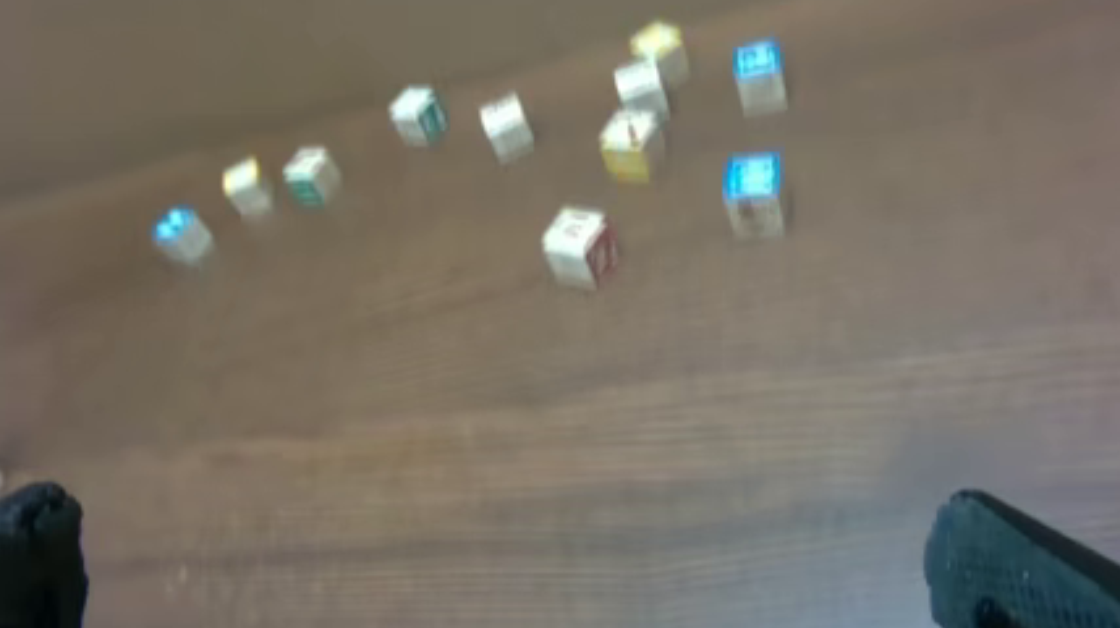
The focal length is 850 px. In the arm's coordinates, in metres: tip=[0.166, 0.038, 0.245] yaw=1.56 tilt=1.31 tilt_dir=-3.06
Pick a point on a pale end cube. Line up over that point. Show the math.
Pale end cube: at (582, 252)
Spot straight below the gripper: below the picture
Error right in the picture ≈ -0.052 m
Error up in the picture ≈ 0.308 m
Picture right, in the arm's axes = (cos(yaw), sin(yaw)) = (cos(1.56), sin(1.56)) = (0.011, 1.000)
Picture up, in the arm's axes = (-sin(yaw), cos(yaw)) = (-1.000, 0.011)
Move = error right * picture right + error up * picture up = -0.052 * (0.011, 1.000) + 0.308 * (-1.000, 0.011) = (-0.309, -0.049) m
New position = tip + move = (0.166, 0.038) + (-0.309, -0.049) = (-0.143, -0.011) m
Length of the move = sqrt((-0.309)^2 + (-0.049)^2) = 0.313 m
Lined up before moving (within 0.02 m)? 0.313 >= 0.02, so no
